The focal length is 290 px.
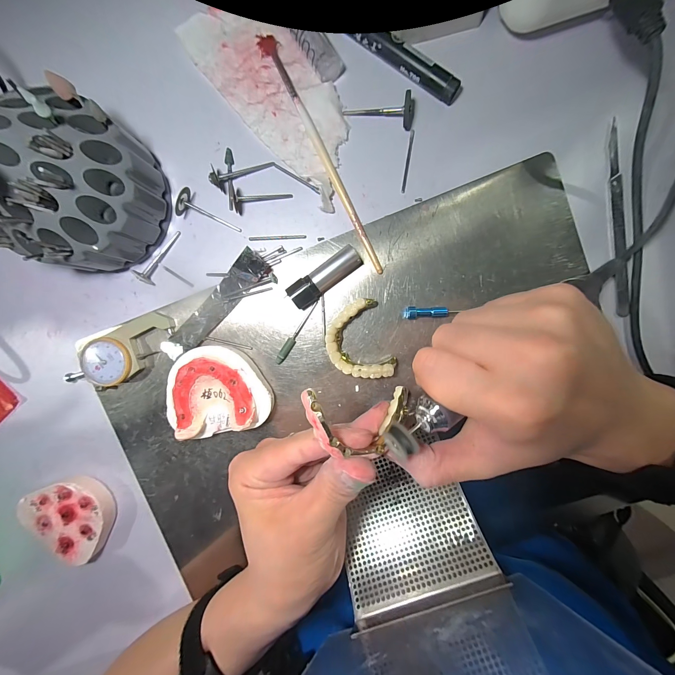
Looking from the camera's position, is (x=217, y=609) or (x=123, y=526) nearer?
(x=217, y=609)

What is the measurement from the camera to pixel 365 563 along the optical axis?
0.664ft

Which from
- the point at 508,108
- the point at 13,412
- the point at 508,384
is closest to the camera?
the point at 508,384

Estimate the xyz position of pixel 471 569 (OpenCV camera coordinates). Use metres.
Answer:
(0.086, 0.149, 0.185)

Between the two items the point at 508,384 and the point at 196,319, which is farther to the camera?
the point at 196,319

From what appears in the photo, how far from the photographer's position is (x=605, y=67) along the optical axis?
201mm

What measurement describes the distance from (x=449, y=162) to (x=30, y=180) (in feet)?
0.839

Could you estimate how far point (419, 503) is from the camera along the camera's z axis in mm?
214

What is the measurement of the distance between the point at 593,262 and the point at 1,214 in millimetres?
384

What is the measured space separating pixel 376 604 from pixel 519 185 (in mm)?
310

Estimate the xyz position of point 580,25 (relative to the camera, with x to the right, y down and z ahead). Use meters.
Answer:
(0.166, -0.213, 0.196)

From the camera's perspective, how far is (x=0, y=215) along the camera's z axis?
16.0 cm

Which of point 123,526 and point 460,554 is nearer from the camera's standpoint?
point 460,554

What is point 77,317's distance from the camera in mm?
234

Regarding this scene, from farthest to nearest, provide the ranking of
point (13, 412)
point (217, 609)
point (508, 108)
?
point (13, 412) > point (508, 108) > point (217, 609)

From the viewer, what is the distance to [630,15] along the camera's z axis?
160 mm

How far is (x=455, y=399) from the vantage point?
13.2 cm

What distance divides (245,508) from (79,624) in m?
0.265

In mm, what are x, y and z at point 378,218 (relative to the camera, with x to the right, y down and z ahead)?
(31, -91, 219)

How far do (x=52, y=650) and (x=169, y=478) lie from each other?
0.680ft

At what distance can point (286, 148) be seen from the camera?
0.215m

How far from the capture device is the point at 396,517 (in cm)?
21.3

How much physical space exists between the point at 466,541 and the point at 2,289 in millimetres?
406
